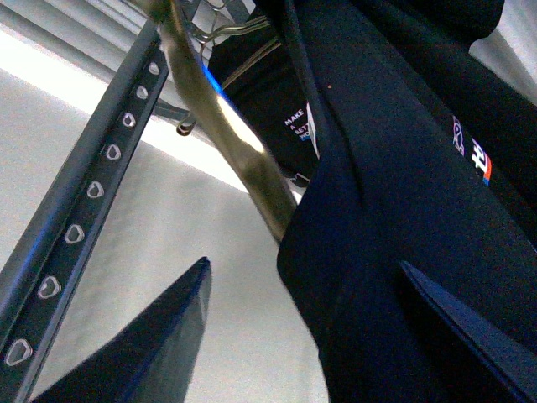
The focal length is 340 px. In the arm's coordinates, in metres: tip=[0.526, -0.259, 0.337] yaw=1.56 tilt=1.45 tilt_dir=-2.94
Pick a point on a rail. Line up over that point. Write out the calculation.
Rail: at (76, 227)
Where the gripper would land: (302, 266)
Gap right in the image ≈ -0.270 m
Gap up in the image ≈ 0.183 m
Image right, in the arm's axes = (cos(yaw), sin(yaw)) = (cos(1.56), sin(1.56)) = (0.011, 1.000)
Image up, in the arm's axes = (-sin(yaw), cos(yaw)) = (-1.000, 0.011)
Move = gap right × image right + gap up × image up = -0.270 × (0.011, 1.000) + 0.183 × (-1.000, 0.011) = (-0.186, -0.268) m
Goal = tip + move = (0.526, -0.259) + (-0.186, -0.268) = (0.340, -0.527) m
Distance to move = √((-0.186)² + (-0.268)²) = 0.326 m
Lined up to begin with (within 0.02 m)? 0.326 ≥ 0.02, so no
